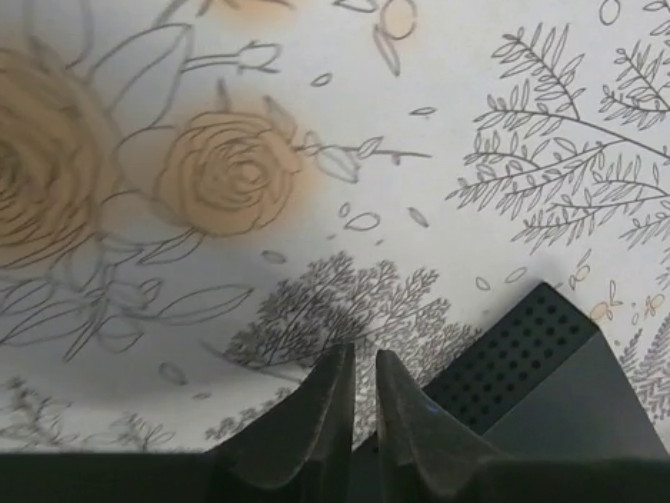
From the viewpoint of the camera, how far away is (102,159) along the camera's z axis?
0.330 feet

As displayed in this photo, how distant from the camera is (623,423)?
200 mm

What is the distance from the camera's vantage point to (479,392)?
0.549 ft

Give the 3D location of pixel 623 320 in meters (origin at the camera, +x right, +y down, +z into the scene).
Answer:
(0.110, 0.026, 0.206)

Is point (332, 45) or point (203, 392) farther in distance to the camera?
point (203, 392)

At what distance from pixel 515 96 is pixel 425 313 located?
62 mm

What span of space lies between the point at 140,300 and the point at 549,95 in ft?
0.341

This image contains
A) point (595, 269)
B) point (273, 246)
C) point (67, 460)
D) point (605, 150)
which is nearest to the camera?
point (67, 460)

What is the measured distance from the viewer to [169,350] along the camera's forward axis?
0.418 feet

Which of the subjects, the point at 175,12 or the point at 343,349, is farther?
the point at 343,349

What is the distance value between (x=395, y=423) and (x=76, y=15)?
0.264 ft

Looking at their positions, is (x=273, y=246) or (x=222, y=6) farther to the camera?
(x=273, y=246)

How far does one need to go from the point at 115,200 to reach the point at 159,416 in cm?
5.9

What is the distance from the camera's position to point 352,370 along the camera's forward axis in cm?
14.7

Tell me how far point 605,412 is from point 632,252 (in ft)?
0.188

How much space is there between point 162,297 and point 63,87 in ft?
0.148

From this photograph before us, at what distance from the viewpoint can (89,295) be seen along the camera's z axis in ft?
0.370

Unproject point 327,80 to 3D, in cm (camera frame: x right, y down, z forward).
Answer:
(-0.1, -3.2, 10.9)

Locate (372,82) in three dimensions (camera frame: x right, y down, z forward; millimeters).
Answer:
(8, -33, 113)

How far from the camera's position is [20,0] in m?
0.085

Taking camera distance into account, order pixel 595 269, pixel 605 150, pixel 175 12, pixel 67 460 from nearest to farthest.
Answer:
pixel 67 460, pixel 175 12, pixel 605 150, pixel 595 269

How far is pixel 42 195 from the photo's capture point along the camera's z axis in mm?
100

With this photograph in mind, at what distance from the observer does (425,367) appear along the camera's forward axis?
0.558 feet
